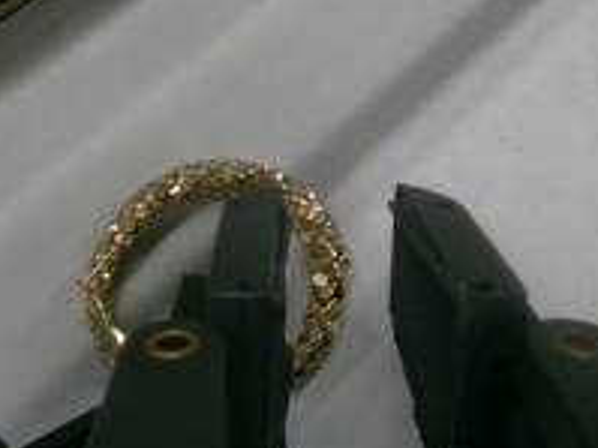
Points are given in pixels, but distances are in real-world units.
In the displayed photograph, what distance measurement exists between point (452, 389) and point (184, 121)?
0.082m

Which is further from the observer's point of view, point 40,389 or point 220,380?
point 40,389

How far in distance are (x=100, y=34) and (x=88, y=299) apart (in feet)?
0.207

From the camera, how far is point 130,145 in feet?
0.437

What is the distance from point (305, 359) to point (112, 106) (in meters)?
0.067

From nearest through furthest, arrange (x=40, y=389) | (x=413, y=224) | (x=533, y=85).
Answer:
(x=413, y=224) < (x=40, y=389) < (x=533, y=85)

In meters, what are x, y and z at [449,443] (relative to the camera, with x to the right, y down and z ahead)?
(0.018, 0.026, 0.078)

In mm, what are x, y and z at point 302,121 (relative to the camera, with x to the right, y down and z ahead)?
(0, -21, 136)

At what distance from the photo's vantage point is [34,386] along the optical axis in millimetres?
114

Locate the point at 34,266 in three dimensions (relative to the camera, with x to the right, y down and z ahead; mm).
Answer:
(-51, 8, 123)

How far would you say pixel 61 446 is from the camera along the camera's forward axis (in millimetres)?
64

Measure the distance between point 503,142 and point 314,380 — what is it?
61mm

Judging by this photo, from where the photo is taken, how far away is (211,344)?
0.070 m

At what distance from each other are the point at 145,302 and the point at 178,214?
0.059ft

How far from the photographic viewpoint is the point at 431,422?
0.272 ft

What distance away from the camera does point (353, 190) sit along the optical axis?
0.129m

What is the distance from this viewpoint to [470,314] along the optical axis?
0.243 ft

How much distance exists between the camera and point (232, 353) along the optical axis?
7.5cm

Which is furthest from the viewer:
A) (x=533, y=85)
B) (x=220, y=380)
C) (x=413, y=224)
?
(x=533, y=85)

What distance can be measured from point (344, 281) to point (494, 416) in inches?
1.83

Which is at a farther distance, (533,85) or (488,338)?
(533,85)

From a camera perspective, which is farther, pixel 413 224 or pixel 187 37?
pixel 187 37

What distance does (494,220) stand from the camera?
5.00 inches
